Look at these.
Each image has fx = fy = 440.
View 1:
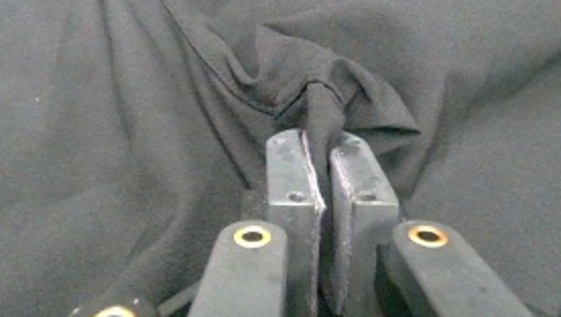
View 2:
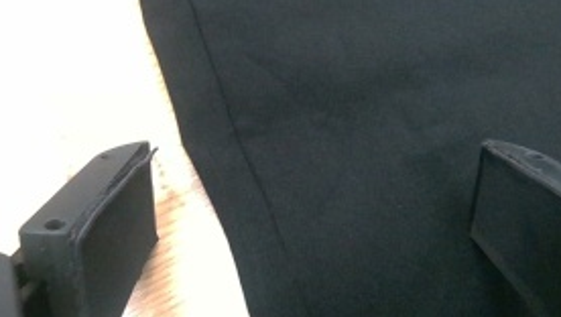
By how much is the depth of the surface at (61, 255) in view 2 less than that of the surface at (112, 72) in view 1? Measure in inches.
3.2 inches
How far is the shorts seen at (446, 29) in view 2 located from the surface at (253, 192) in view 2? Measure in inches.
3.0 inches
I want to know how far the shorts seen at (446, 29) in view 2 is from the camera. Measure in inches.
5.2 inches
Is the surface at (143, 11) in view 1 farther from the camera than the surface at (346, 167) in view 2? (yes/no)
yes
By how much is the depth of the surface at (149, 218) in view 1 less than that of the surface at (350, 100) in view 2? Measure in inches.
0.8 inches
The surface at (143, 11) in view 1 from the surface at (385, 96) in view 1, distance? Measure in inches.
3.6 inches
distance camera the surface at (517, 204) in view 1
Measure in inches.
4.6 inches
